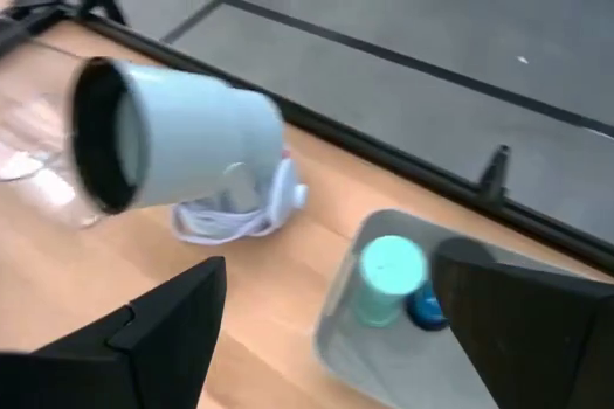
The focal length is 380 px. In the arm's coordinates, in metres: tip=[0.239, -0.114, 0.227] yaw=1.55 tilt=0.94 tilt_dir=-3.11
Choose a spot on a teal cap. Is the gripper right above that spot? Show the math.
Teal cap: at (385, 278)
Going straight down, the gripper lands at: (333, 391)
Error right in the picture ≈ 0.038 m
Error up in the picture ≈ 0.057 m
Picture right, in the arm's axes = (cos(yaw), sin(yaw)) = (cos(1.55), sin(1.55)) = (0.021, 1.000)
Picture up, in the arm's axes = (-sin(yaw), cos(yaw)) = (-1.000, 0.021)
Move = error right × picture right + error up × picture up = 0.038 × (0.021, 1.000) + 0.057 × (-1.000, 0.021) = (-0.056, 0.039) m
Goal = tip + move = (0.239, -0.114) + (-0.056, 0.039) = (0.183, -0.075) m
Length of the move = √((-0.056)² + 0.039²) = 0.068 m
Lined up (within 0.02 m)? 0.068 ≥ 0.02, so no
